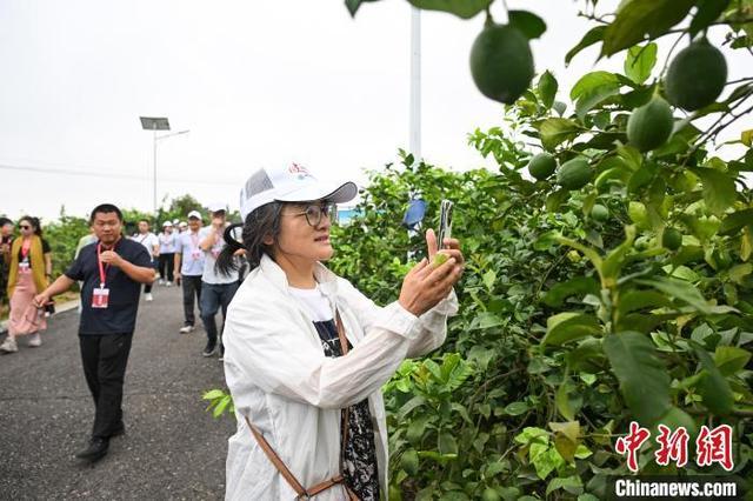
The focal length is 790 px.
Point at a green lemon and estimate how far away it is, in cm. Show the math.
Pixel: (501, 62)
Edge pixels: (494, 24), (507, 104)
Size in the image = √((507 - 494)² + (104 - 24)²) = 81 px
Physical size ≈ 8.9 cm
Depth = focal length · physical size / size in the image = 790 · 8.9 / 81 = 86.8 cm
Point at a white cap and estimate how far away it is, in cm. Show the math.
Pixel: (290, 188)
Edge pixels: (240, 191), (357, 186)
Size in the image = √((357 - 240)² + (191 - 186)²) = 117 px
Physical size ≈ 27.3 cm
Depth = focal length · physical size / size in the image = 790 · 27.3 / 117 = 184.3 cm
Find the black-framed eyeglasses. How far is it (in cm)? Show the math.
Pixel: (317, 213)
Edge pixels: (286, 214), (337, 208)
Size in the image = √((337 - 286)² + (214 - 208)²) = 51 px
Physical size ≈ 12.0 cm
Depth = focal length · physical size / size in the image = 790 · 12.0 / 51 = 185.9 cm
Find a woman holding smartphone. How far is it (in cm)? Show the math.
Pixel: (317, 347)
Edge pixels: (317, 180), (317, 498)
Size in the image = 498 - 180 = 318 px
Physical size ≈ 67.0 cm
Depth = focal length · physical size / size in the image = 790 · 67.0 / 318 = 166.4 cm
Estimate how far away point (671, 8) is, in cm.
88.7
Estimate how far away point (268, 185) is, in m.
1.843
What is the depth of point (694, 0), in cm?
88.0
